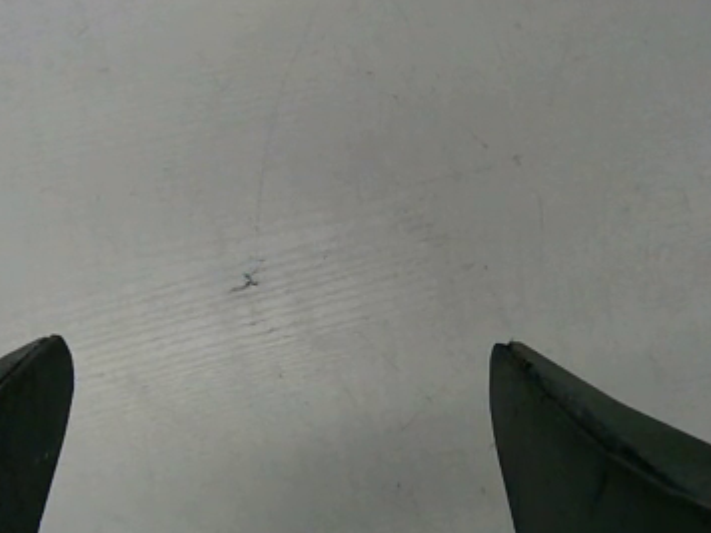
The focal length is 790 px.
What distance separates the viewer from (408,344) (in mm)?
358

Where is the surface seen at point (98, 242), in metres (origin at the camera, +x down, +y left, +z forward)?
(-0.011, 0.119, 0.359)

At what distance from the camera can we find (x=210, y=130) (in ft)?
1.21

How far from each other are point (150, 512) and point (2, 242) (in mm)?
142

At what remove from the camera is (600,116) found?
377 mm

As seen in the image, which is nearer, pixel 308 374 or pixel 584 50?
pixel 308 374

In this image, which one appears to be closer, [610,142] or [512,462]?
[512,462]

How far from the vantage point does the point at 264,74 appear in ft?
1.23

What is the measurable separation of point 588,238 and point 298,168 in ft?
0.45

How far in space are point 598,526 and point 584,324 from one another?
275 millimetres

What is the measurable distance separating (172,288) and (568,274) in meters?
0.18

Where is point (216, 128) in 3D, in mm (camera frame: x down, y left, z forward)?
(-65, 66, 369)

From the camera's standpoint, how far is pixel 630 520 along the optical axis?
3.45 inches

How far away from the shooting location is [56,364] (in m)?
0.14

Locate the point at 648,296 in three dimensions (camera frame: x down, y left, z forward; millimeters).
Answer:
(14, -133, 365)

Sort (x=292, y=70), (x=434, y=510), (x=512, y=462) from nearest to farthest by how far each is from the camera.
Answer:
(x=512, y=462) → (x=434, y=510) → (x=292, y=70)

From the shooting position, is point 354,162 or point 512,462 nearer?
point 512,462

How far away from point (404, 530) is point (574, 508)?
25.5cm

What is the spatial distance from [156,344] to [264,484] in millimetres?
79

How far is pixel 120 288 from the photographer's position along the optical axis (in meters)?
0.36

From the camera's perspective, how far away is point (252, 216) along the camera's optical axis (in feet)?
1.19

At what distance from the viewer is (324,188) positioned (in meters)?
0.37

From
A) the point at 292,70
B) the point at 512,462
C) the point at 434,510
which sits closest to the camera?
the point at 512,462
